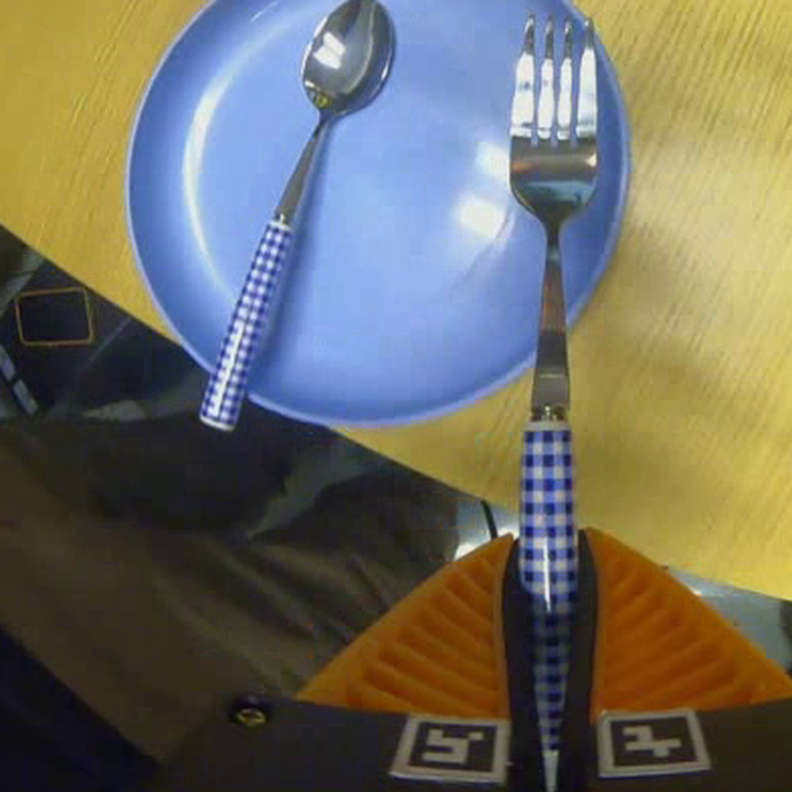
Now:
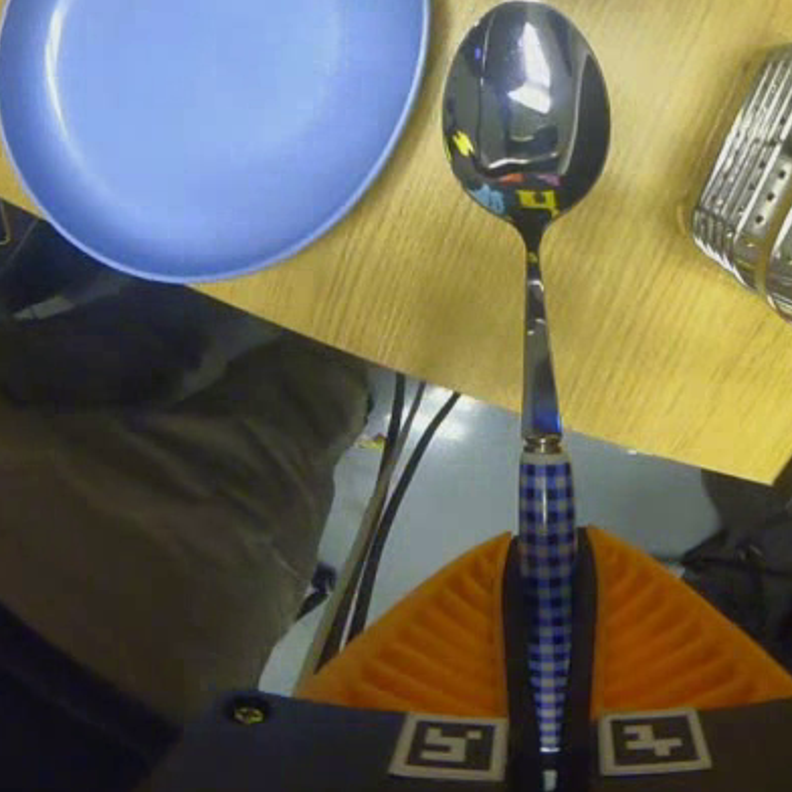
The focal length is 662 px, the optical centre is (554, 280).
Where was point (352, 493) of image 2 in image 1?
hidden
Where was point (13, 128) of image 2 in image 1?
[142, 228]
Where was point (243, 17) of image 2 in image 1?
[411, 141]
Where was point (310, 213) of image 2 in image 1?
[485, 360]
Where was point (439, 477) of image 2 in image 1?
hidden
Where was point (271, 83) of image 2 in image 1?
[442, 216]
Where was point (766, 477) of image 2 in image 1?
out of view
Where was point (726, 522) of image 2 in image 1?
out of view
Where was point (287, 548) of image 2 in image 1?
hidden
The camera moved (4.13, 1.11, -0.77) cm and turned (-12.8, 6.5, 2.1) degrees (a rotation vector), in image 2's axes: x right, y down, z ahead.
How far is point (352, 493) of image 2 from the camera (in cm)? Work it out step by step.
Match in image 1: hidden, so can't triangulate
Estimated depth ~ 115.4 cm
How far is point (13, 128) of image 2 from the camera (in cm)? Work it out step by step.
Match in image 1: (142, 228)
Lens distortion: too large to triangulate
Estimated depth ~ 21.5 cm
